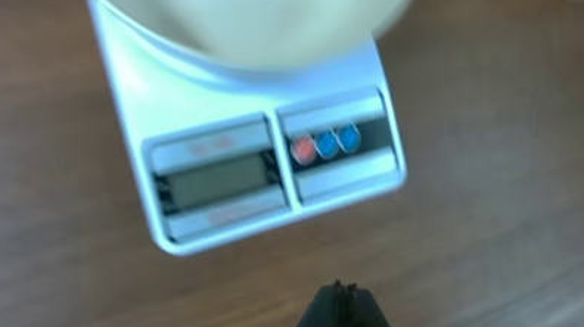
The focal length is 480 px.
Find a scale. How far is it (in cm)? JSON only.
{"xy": [263, 149], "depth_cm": 26.9}
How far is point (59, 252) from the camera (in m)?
0.245
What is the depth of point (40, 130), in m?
0.250
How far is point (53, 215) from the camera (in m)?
0.247
